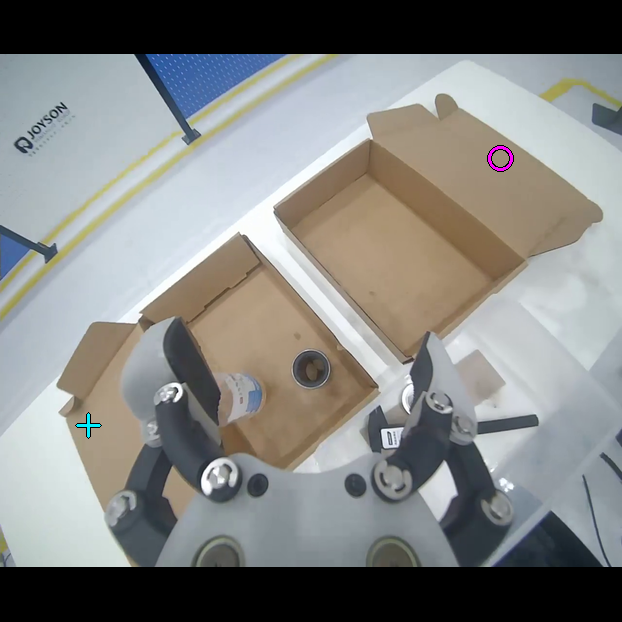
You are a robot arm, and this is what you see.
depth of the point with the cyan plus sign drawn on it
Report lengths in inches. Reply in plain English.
Its depth is about 15.4 in.
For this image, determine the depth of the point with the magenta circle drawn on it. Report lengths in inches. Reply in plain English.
It's 15.9 in away.
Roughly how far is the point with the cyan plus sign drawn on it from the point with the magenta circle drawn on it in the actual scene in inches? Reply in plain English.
Just about 35.5 in.
